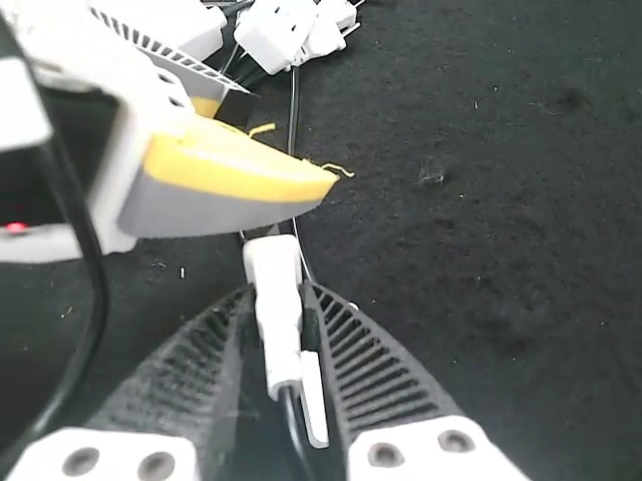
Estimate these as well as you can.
How far away does the white sockets seen at column 282, row 24 sit from the point where this was shot? Answer in a sentence.
Looking through the camera, the white sockets seen at column 282, row 24 is about 23.6 centimeters away.
What is the depth value of the white plug seen at column 273, row 325? Answer in a sentence.
From where the picture was taken, the white plug seen at column 273, row 325 is about 11.9 centimeters away.
Assess if point column 223, row 292 is at a larger distance from the camera than point column 187, row 127.
Yes.
Is the separation between point column 252, row 78 and the camera under 53 centimeters?
Yes.
Is point column 613, row 217 farther from the camera than point column 136, row 444, or is it the other way around? Answer in a sentence.
From the camera's viewpoint, the farther of point column 613, row 217 and point column 136, row 444 is point column 613, row 217.
Using depth, how far is the white sockets seen at column 282, row 24 from the white plug seen at column 273, row 325? Answer in a sentence.
A string stretched from the white sockets seen at column 282, row 24 to the white plug seen at column 273, row 325 would measure 17.6 centimeters.
